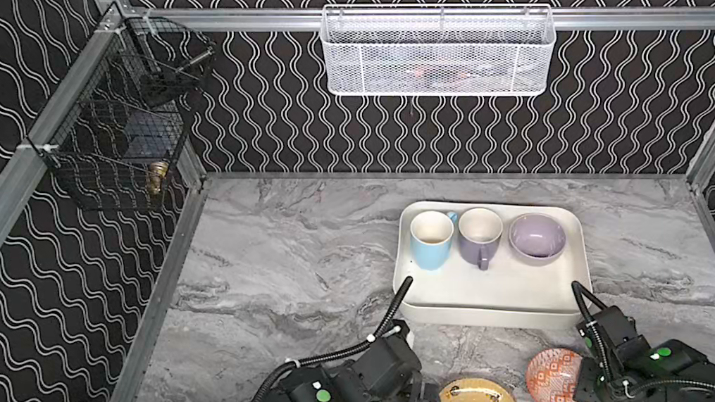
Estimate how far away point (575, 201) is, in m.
1.184
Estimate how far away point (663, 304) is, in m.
1.018
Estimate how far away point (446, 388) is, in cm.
86.7
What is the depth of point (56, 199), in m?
0.792
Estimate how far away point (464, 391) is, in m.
0.879
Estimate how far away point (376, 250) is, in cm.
109.8
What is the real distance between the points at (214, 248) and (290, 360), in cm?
57.2
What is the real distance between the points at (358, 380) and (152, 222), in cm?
70.2
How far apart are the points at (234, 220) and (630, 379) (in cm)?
86.6
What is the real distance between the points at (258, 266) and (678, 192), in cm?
94.1
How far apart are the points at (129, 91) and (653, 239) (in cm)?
109.6
